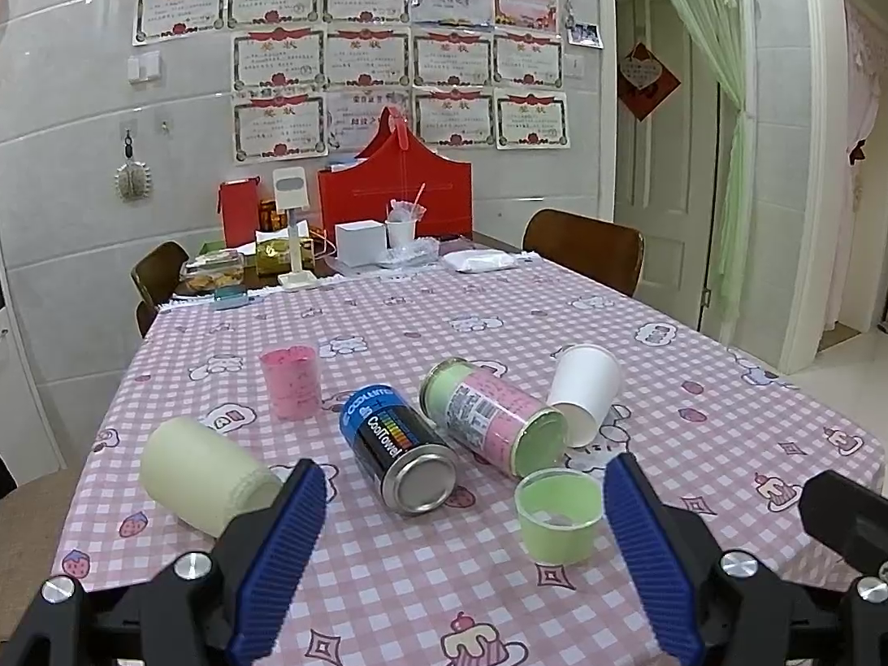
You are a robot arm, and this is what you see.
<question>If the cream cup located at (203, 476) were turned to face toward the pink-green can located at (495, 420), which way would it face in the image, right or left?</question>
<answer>right</answer>
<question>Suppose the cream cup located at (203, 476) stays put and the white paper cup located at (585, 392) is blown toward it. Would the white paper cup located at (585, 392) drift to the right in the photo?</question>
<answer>no</answer>
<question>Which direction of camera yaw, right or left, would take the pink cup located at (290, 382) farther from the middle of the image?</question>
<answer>right</answer>
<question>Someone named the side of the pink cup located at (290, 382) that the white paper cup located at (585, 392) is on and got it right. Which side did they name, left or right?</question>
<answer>right</answer>
